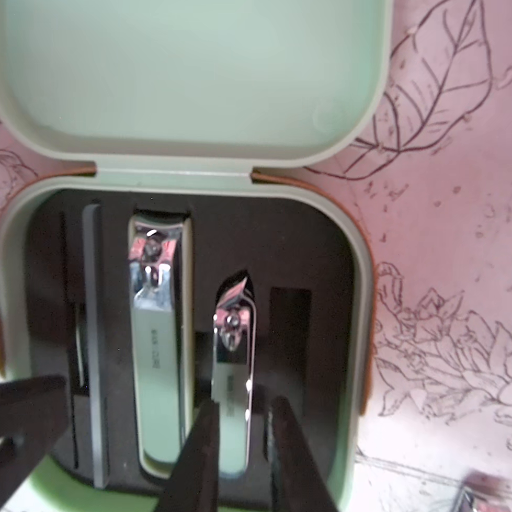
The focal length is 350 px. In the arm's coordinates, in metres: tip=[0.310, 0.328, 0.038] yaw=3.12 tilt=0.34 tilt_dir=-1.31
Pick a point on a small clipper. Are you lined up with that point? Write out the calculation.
Small clipper: pixel (236, 299)
Spot straight below the gripper: (250, 391)
Offset right in the image ≈ -0.005 m
Offset up in the image ≈ 0.028 m
Image right, in the arm's axes = (cos(yaw), sin(yaw)) = (cos(3.12), sin(3.12)) = (-1.000, 0.022)
Image up, in the arm's axes = (-sin(yaw), cos(yaw)) = (-0.022, -1.000)
Move = offset right × image right + offset up × image up = -0.005 × (-1.000, 0.022) + 0.028 × (-0.022, -1.000) = (0.004, -0.028) m
Goal = tip + move = (0.310, 0.328) + (0.004, -0.028) = (0.314, 0.300) m
Length of the move = √(0.004² + (-0.028)²) = 0.028 m
Lined up (within 0.02 m)? 0.028 ≥ 0.02, so no
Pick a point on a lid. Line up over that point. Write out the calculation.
Lid: pixel (190, 35)
Spot straight below the gripper: (250, 391)
Offset right in the image ≈ -0.018 m
Offset up in the image ≈ 0.098 m
Image right, in the arm's axes = (cos(yaw), sin(yaw)) = (cos(3.12), sin(3.12)) = (-1.000, 0.022)
Image up, in the arm's axes = (-sin(yaw), cos(yaw)) = (-0.022, -1.000)
Move = offset right × image right + offset up × image up = -0.018 × (-1.000, 0.022) + 0.098 × (-0.022, -1.000) = (0.016, -0.098) m
Goal = tip + move = (0.310, 0.328) + (0.016, -0.098) = (0.326, 0.230) m
Length of the move = √(0.016² + (-0.098)²) = 0.099 m
Lined up already (within 0.02 m)? 0.099 ≥ 0.02, so no
